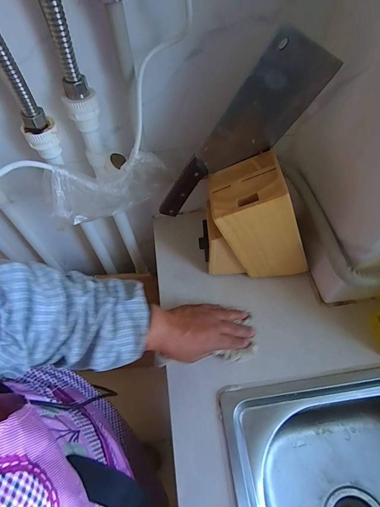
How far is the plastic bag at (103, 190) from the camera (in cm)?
42.8
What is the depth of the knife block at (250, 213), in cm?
46.0
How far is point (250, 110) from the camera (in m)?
0.385
